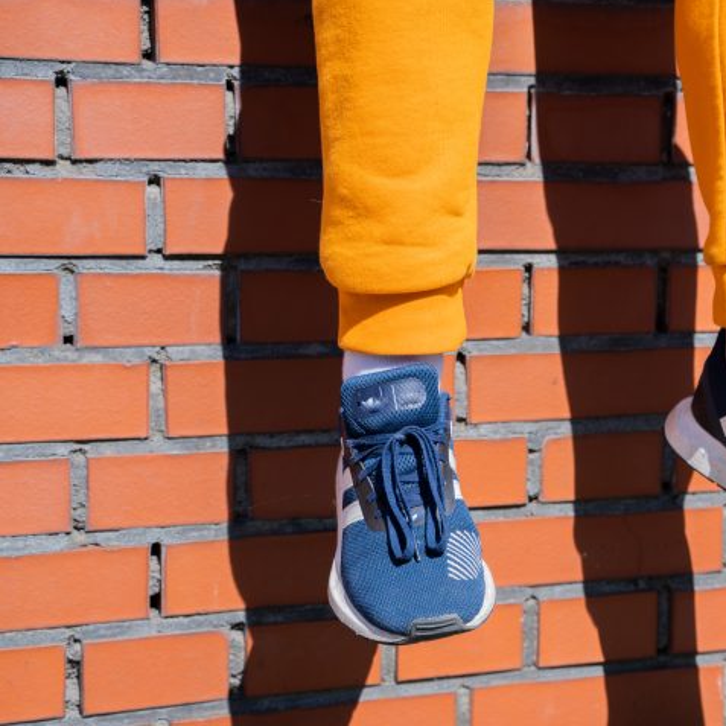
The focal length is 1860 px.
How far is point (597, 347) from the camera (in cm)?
171.2
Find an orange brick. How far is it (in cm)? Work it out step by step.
Position in the image: (601, 545)
Edge pixels: (486, 551), (720, 539)
Size in the image = √((720 − 486)² + (551 − 539)²) = 234 px
Real size ≈ 21.9 cm
Depth = focal length × real size / size in the image = 1860 × 21.9 / 234 = 174.1 cm
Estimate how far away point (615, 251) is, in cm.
170.4
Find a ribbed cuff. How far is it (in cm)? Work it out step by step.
Position in the image: (402, 321)
Edge pixels: (340, 324), (466, 320)
Size in the image = √((466 − 340)² + (324 − 320)²) = 126 px
Real size ≈ 9.3 cm
Depth = focal length × real size / size in the image = 1860 × 9.3 / 126 = 137.3 cm
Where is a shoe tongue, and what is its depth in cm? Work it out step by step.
Position in the image: (391, 399)
Edge pixels: (341, 410), (437, 390)
Size in the image = √((437 − 341)² + (410 − 390)²) = 98 px
Real size ≈ 7.3 cm
Depth = focal length × real size / size in the image = 1860 × 7.3 / 98 = 138.6 cm
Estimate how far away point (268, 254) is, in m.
1.633
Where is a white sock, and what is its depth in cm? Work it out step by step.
Position in the image: (384, 363)
Edge pixels: (341, 364), (442, 361)
Size in the image = √((442 − 341)² + (364 − 361)²) = 101 px
Real size ≈ 7.6 cm
Depth = focal length × real size / size in the image = 1860 × 7.6 / 101 = 140.0 cm
